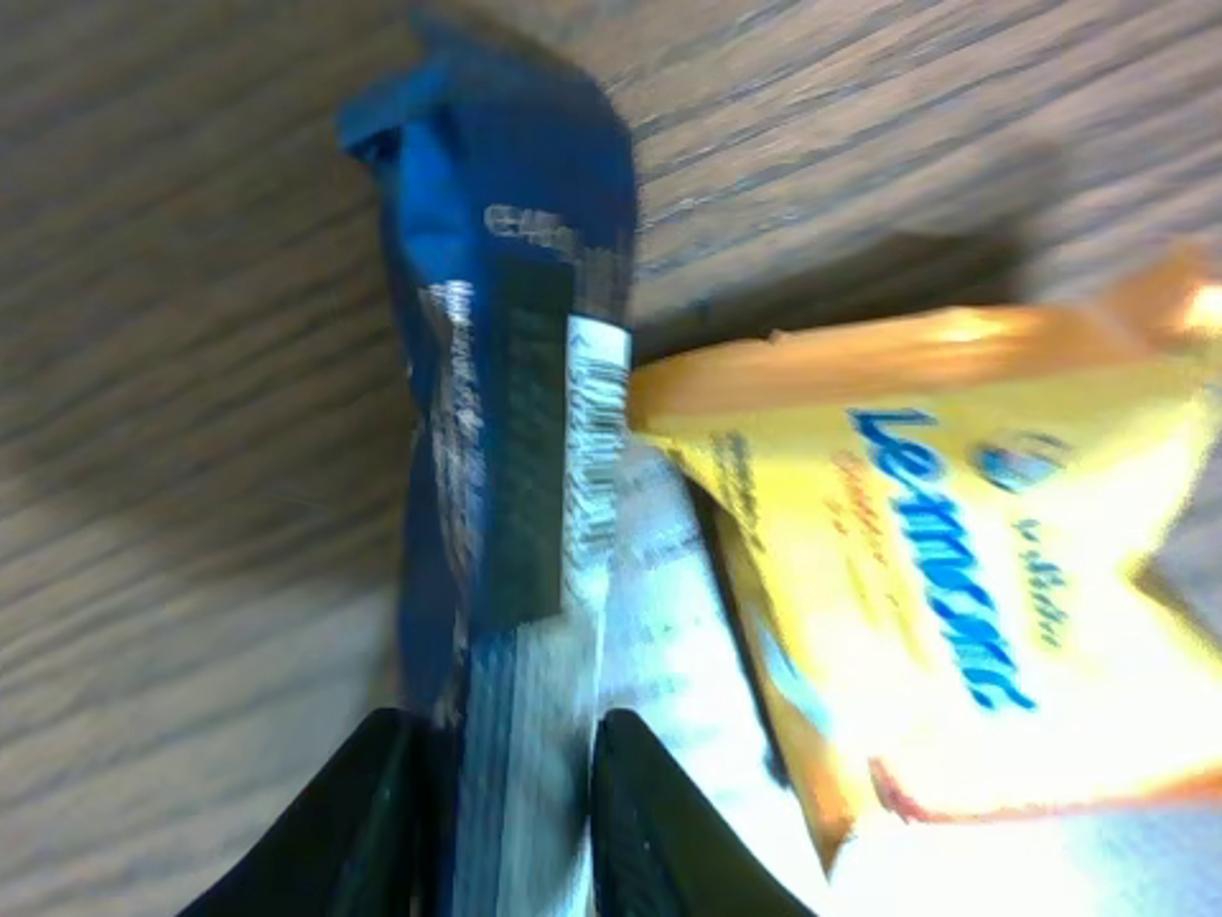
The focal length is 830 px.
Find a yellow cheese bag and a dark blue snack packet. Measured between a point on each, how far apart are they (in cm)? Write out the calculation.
Yellow cheese bag: at (945, 457), depth ≈ 9.0 cm
Dark blue snack packet: at (487, 136), depth ≈ 7.9 cm
Gap across the image ≈ 5.9 cm
Depth gap = 9.0 - 7.9 = 1.1 cm
Total distance = sqrt(gap across the image^2 + depth gap^2) = sqrt(5.9^2 + 1.1^2) = 6.0 cm
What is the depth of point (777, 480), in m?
0.097
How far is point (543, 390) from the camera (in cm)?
8.1
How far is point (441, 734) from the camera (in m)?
0.079
